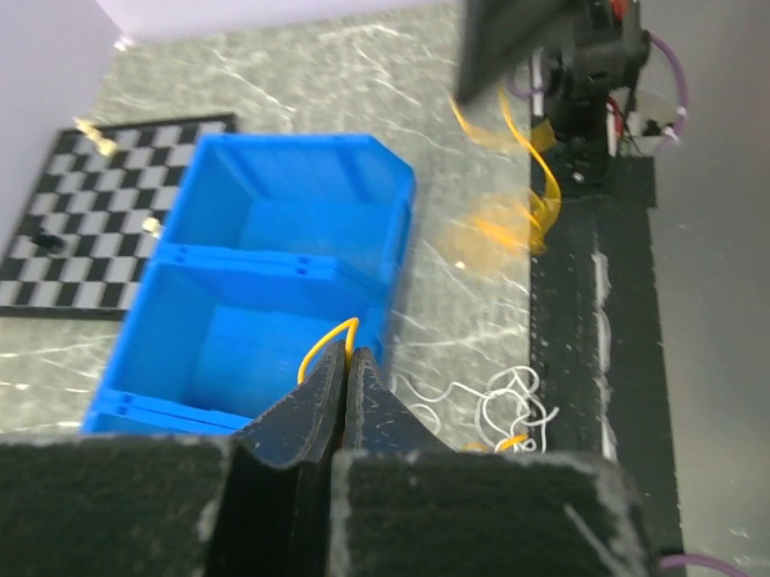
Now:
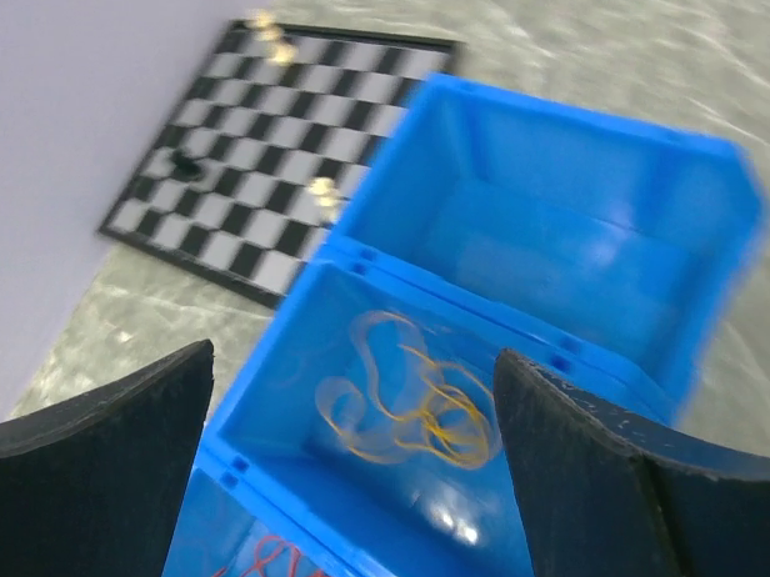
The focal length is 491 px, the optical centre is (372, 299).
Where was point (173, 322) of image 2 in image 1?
[61, 362]
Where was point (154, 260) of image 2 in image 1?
[35, 321]
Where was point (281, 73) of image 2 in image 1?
[109, 160]
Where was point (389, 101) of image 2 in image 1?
hidden
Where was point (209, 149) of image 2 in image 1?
[63, 227]
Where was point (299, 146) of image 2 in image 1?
[134, 207]
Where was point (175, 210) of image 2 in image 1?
[45, 278]
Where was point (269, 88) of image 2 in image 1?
[101, 173]
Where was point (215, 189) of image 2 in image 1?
[75, 254]
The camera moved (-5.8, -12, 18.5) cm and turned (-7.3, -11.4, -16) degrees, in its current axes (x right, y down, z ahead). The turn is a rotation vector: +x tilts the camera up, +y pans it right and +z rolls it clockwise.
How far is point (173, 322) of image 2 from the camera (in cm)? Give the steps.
In image 1: (61, 362)
Lens distortion: small
With the camera's turn undone = (61, 362) rotated by (7.3, 11.4, 16) degrees = (186, 230)
Disparity in y = 230 - 322 = -92 px
Pixels from centre = 230 - 299 = -69 px
Depth = (focal length * move down - pixels from centre * move ahead) / disparity = (491 * (-12) - (-69) * 18.5) / (-92) = (-5892 - (-1276.5)) / (-92) = -4615.5 / (-92) = 50.2 cm
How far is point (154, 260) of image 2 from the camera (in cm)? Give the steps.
In image 1: (35, 321)
Lens distortion: small
With the camera's turn undone = (35, 321) rotated by (7.3, 11.4, 16) degrees = (173, 187)
Disparity in y = 187 - 260 = -73 px
Pixels from centre = 187 - 299 = -112 px
Depth = (focal length * move down - pixels from centre * move ahead) / disparity = (491 * (-12) - (-112) * 18.5) / (-73) = (-5892 - (-2072)) / (-73) = -3820 / (-73) = 52.3 cm
